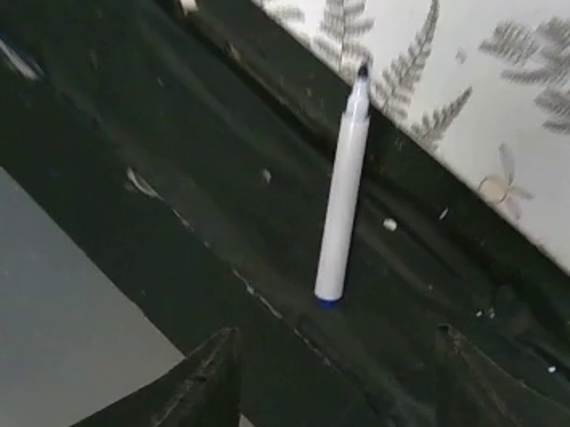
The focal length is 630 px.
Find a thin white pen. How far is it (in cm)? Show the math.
Pixel: (337, 228)
Edge pixels: (326, 307), (363, 64)
Size in pixels = √((363 - 326)² + (307 - 64)²) = 246 px
Physical size ≈ 8.8 cm
Distance from the camera = focal length × physical size / size in pixels = 630 × 8.8 / 246 = 22.5 cm
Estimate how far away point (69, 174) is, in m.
0.279
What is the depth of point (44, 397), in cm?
34.8
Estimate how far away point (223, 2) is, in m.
0.218
